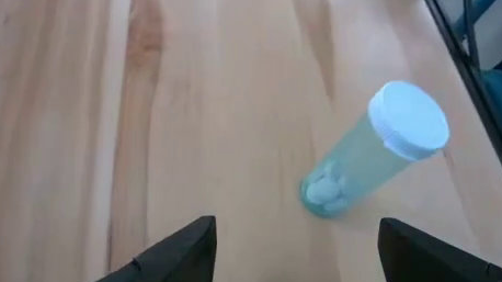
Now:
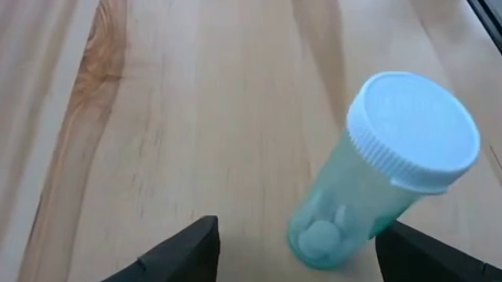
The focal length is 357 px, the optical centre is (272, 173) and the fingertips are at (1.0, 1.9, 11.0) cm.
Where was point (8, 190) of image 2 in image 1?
[90, 136]
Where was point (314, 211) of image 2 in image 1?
[325, 173]
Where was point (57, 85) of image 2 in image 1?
[112, 47]
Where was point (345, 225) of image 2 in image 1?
[346, 186]
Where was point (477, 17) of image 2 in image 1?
[432, 17]
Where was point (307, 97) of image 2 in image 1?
[306, 74]
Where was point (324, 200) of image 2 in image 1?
[335, 167]
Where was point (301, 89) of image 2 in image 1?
[302, 68]
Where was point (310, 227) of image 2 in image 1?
[318, 182]
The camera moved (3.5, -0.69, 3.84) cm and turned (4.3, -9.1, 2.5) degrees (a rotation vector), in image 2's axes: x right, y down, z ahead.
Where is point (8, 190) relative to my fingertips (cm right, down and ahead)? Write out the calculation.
In image 1: (90, 136)
Lens distortion: small
Corrected for the turn = (90, 136) rotated by (-4.3, 9.1, -2.5) degrees = (156, 171)
Shift in x = 156 - 8 = 148 px
Pixels from centre = 156 - 272 = -116 px
Depth = (focal length * move right - pixels from centre * move ahead) / shift = (357 * 3.5 - (-116) * 3.84) / 148 = (1249.5 - (-445.44)) / 148 = 1694.94 / 148 = 11.5 cm
Right of the camera = (x - centre x) * depth / focal length = (8 - 272) * 11.5 / 357 = -8.5 cm
Down from the camera = (y - centre y) * depth / focal length = (190 - 173) * 11.5 / 357 = 0.5 cm
Offset = (right, down, depth) - fingertips = (-8.5, 0.5, 11.5) - (1.0, 1.9, 11.0) = (-9.5, -1.4, 0.5) cm
Between the fingers? no
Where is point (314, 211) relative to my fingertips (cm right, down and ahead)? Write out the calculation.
In image 1: (325, 173)
Lens distortion: small
Corrected for the turn = (325, 173) rotated by (-4.3, 9.1, -2.5) degrees = (386, 197)
Shift in x = 386 - 314 = 72 px
Pixels from centre = 386 - 272 = 114 px
Depth = (focal length * move right - pixels from centre * move ahead) / shift = (357 * 3.5 - 114 * 3.84) / 72 = (1249.5 - 437.76) / 72 = 811.74 / 72 = 11.3 cm
Right of the camera = (x - centre x) * depth / focal length = (314 - 272) * 11.3 / 357 = 1.3 cm
Down from the camera = (y - centre y) * depth / focal length = (211 - 173) * 11.3 / 357 = 1.2 cm
Offset = (right, down, depth) - fingertips = (1.3, 1.2, 11.3) - (1.0, 1.9, 11.0) = (0.3, -0.7, 0.3) cm
Between the fingers? maybe
